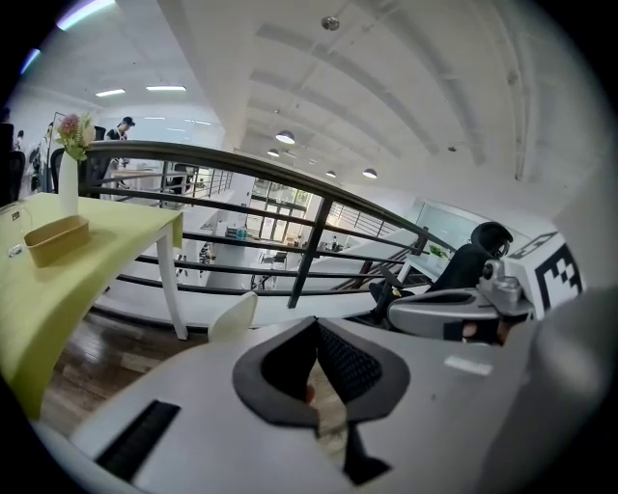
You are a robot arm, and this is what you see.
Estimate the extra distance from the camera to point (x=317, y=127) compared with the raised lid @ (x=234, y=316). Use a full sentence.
The extra depth of point (x=317, y=127) over the raised lid @ (x=234, y=316) is 4.18 meters.
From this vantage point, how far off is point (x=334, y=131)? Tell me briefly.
The camera is separated from point (x=334, y=131) by 4.56 meters.
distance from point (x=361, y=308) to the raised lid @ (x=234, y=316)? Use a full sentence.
In the real scene, point (x=361, y=308) and the raised lid @ (x=234, y=316) are separated by 1.27 meters, point to point.
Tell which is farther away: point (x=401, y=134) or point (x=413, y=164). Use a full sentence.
Out of point (x=401, y=134) and point (x=413, y=164), the one further from the camera is point (x=413, y=164).
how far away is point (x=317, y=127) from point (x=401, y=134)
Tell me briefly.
As the crow flies, point (x=401, y=134) to point (x=317, y=127) is 2.95 meters.
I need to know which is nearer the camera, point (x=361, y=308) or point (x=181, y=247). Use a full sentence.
In this photo, of point (x=361, y=308) and point (x=181, y=247), the one closer to the camera is point (x=181, y=247).
